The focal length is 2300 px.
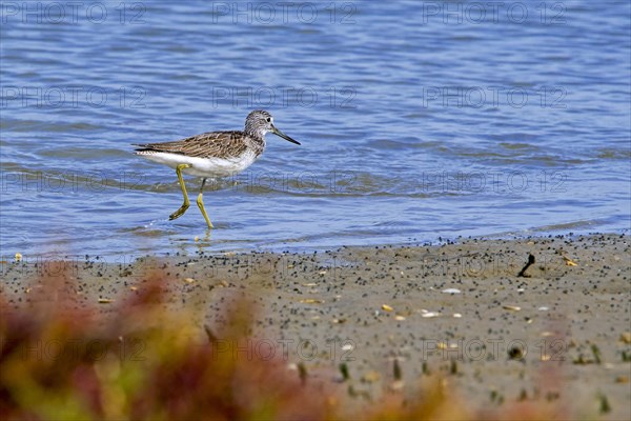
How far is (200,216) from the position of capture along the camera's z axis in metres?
22.7

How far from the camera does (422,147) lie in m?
29.1

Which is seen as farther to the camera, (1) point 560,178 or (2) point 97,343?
(1) point 560,178

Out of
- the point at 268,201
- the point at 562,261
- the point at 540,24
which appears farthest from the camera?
the point at 540,24

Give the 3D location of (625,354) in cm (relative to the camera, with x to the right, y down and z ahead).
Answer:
(158, 73, 1174)

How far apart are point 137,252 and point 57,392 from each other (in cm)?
1162

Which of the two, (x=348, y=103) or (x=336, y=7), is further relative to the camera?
(x=336, y=7)

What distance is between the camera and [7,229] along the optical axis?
2055cm

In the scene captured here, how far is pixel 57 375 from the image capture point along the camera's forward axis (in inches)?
281

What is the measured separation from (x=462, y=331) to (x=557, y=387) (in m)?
2.54

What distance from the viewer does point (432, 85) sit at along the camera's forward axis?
35719 mm

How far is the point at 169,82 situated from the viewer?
35.5 m

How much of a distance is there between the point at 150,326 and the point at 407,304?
6.22 m

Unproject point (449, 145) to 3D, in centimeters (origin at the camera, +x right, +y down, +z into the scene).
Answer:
(170, -82, 2917)

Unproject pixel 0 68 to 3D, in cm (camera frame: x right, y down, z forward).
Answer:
(-498, -224, 3628)

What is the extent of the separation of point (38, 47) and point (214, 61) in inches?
121

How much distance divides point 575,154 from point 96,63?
1131 centimetres

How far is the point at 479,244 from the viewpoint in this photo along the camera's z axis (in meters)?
18.6

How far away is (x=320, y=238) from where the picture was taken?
19984mm

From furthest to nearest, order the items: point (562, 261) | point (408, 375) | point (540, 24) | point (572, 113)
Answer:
1. point (540, 24)
2. point (572, 113)
3. point (562, 261)
4. point (408, 375)

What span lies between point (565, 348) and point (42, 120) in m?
19.2

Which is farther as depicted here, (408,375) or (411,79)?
(411,79)

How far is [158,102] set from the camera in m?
33.3
